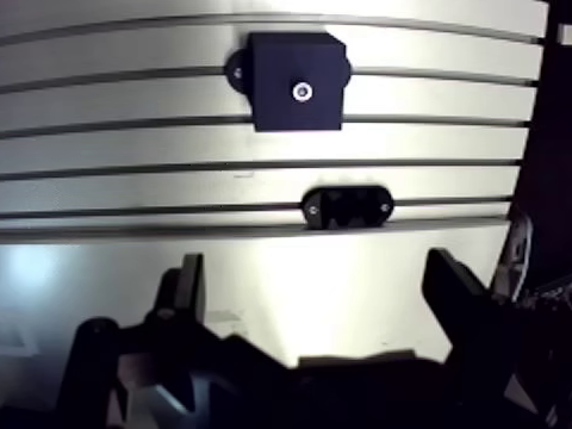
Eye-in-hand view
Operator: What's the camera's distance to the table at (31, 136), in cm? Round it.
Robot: 44 cm
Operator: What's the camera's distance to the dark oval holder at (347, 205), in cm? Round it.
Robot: 48 cm
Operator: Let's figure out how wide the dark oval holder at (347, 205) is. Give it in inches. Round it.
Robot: 2 in
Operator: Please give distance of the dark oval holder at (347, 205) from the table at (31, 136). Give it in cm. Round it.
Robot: 34 cm
